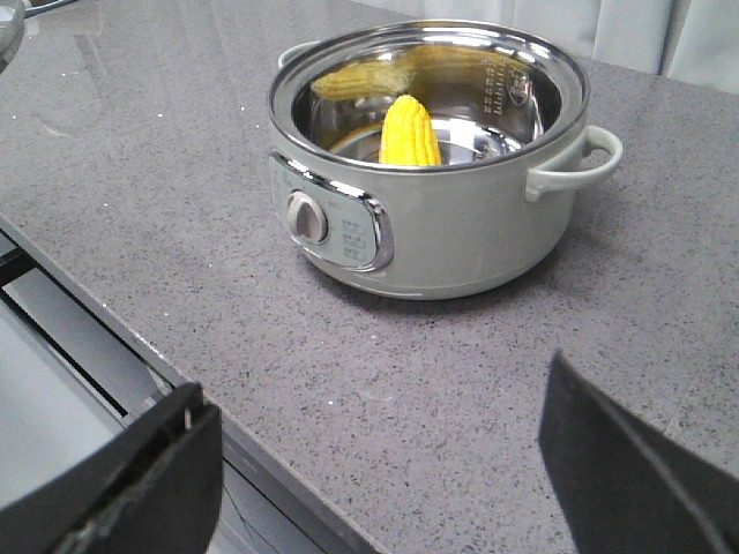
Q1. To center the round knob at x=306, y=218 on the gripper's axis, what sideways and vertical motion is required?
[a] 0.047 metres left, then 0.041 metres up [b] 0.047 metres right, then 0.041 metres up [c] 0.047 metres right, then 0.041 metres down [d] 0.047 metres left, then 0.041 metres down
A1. [d]

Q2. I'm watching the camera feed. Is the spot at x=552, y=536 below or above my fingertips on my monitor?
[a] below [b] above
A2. [a]

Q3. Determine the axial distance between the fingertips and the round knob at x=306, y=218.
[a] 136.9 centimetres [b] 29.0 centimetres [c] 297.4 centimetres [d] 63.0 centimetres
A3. [b]

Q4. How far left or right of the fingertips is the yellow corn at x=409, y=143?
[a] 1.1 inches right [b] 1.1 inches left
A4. [a]

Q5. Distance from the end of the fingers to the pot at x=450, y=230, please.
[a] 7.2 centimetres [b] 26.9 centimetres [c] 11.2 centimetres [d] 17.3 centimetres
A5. [b]

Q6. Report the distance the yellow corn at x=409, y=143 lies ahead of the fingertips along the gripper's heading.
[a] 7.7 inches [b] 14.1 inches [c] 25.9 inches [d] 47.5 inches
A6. [b]

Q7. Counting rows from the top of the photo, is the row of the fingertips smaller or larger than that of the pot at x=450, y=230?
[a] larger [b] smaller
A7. [a]

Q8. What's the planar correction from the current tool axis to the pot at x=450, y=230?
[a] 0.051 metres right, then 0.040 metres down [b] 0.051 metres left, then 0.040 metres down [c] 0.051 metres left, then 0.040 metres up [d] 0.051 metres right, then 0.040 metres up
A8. [a]

